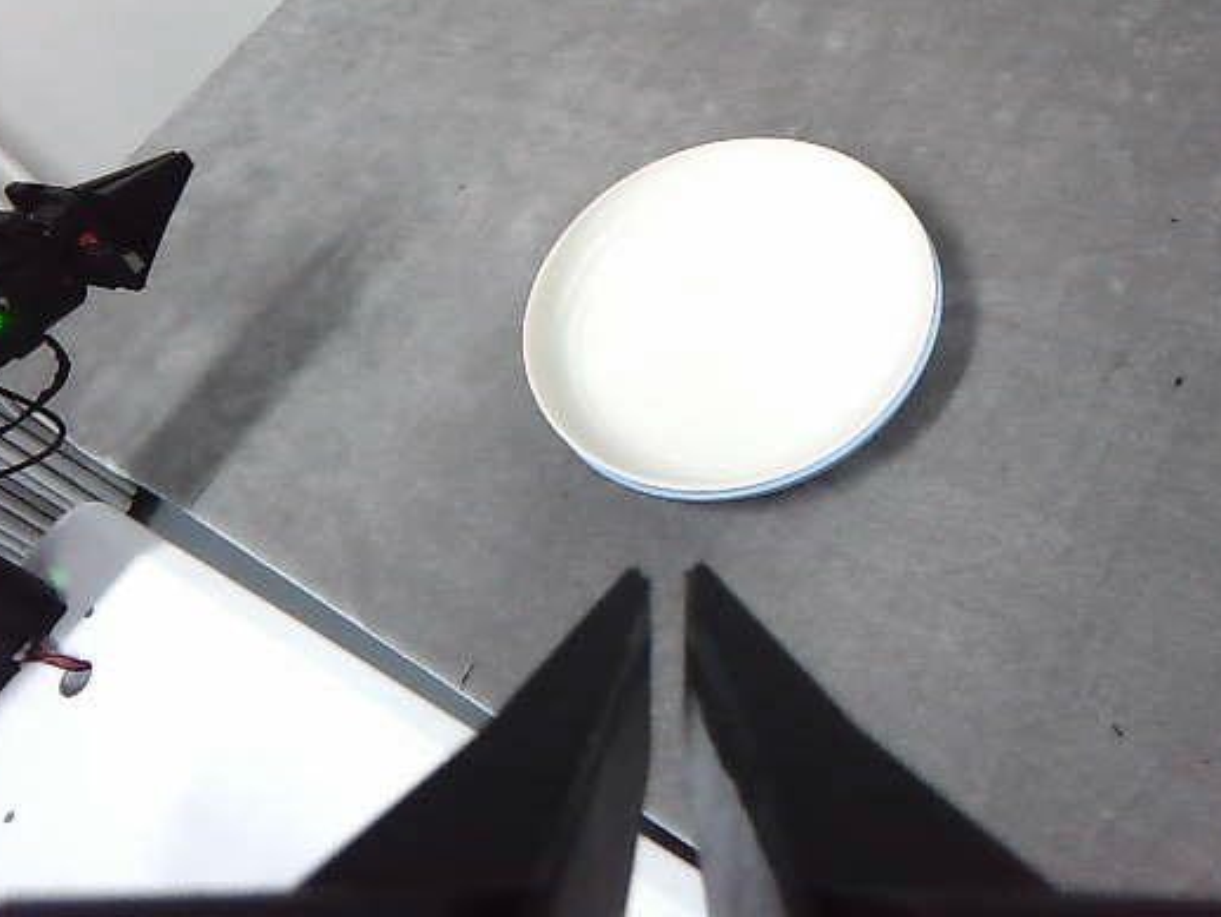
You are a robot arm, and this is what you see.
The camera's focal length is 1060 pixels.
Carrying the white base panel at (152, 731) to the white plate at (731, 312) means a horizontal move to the right in the frame.
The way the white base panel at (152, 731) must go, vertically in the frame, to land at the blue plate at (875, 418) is up.
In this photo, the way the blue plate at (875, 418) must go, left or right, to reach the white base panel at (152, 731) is left.
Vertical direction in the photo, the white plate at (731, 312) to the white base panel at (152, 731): down.
